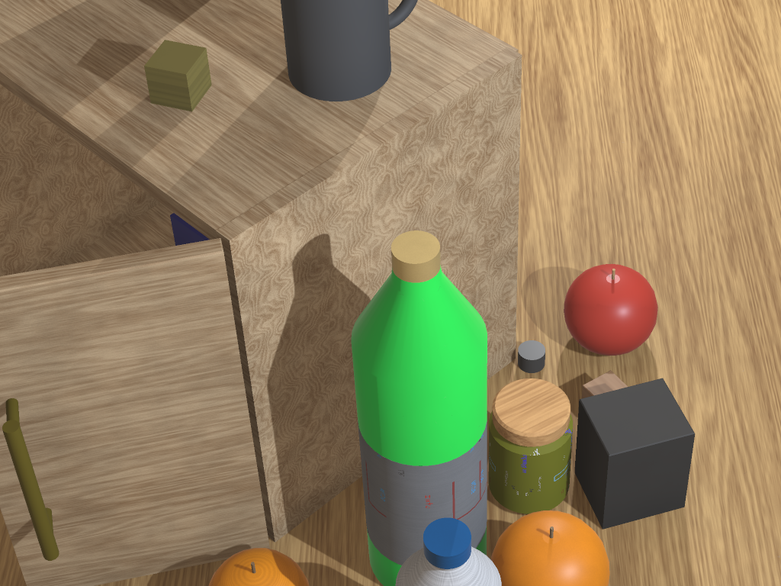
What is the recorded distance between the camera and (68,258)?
55.70 inches

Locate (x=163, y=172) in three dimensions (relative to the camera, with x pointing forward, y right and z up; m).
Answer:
(1.033, -0.148, 0.079)

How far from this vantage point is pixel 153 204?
145.9 centimetres

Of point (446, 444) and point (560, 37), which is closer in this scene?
point (446, 444)

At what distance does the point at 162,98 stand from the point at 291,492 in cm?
30.9

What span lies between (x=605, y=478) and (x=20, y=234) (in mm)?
548

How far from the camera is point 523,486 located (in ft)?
3.863

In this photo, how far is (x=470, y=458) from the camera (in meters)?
1.061

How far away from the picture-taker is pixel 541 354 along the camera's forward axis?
4.276 ft

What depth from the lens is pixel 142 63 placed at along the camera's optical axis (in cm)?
111.9

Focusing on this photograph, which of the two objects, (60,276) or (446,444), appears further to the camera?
(446,444)

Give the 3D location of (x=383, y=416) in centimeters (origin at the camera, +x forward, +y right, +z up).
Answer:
(102.3, -0.5, -8.0)

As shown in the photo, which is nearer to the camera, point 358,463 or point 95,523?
point 95,523

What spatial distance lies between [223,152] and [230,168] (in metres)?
0.017

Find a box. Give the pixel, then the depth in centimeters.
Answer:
[633,452], 113.9 centimeters

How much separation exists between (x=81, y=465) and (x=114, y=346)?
11.5 cm

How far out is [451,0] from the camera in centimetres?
170.3

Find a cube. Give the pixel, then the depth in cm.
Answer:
[178, 75], 105.9 cm

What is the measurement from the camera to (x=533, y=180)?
1486 mm
